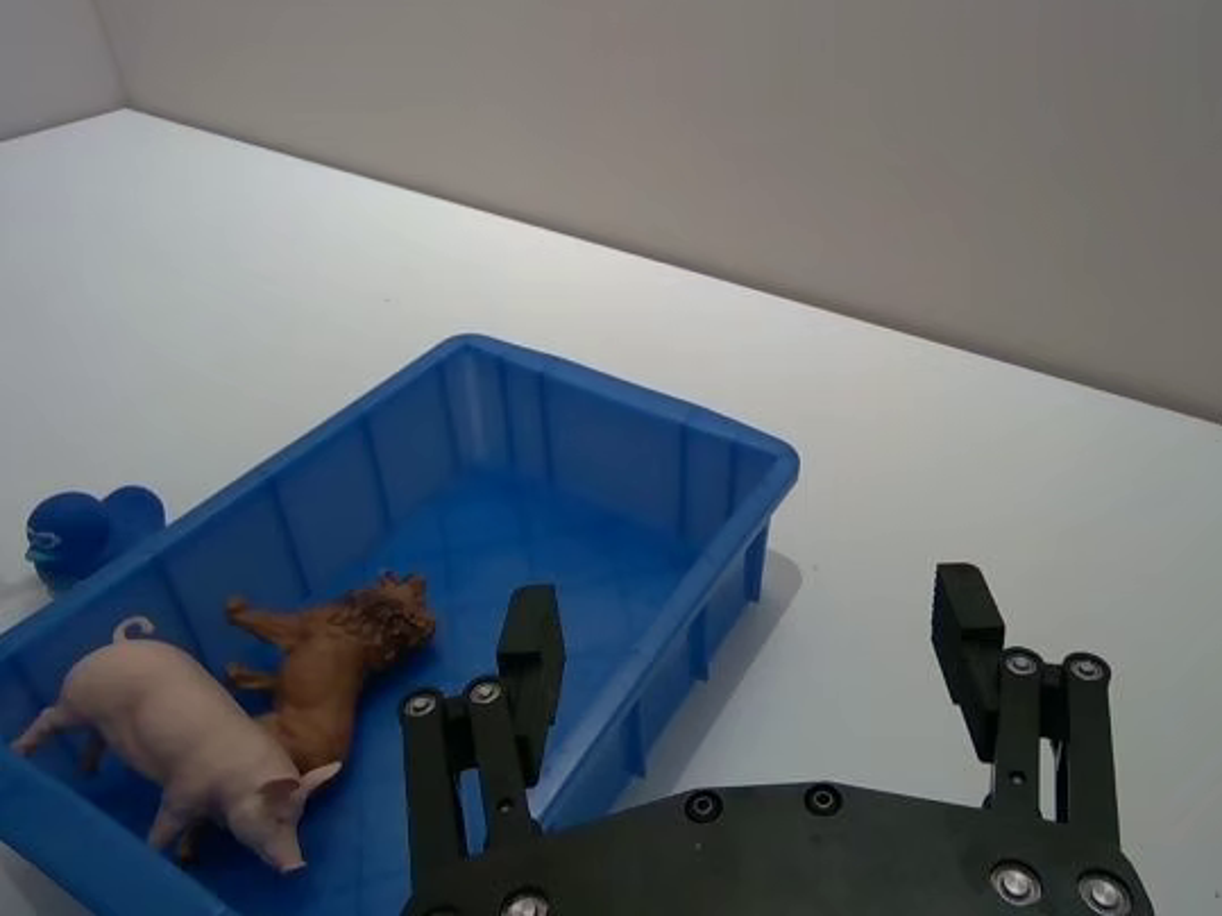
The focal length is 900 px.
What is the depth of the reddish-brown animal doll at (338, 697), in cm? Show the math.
Physical span ≈ 5.4 cm
Endpoints: (324, 605), (348, 755)
Span in the image = sqrt((348 - 324)^2 + (755 - 605)^2) = 152 px
Depth = focal length * physical span / span in the image = 900 * 5.4 / 152 = 32.0 cm
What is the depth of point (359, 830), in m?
0.291
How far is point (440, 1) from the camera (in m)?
0.611
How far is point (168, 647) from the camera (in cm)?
28.4
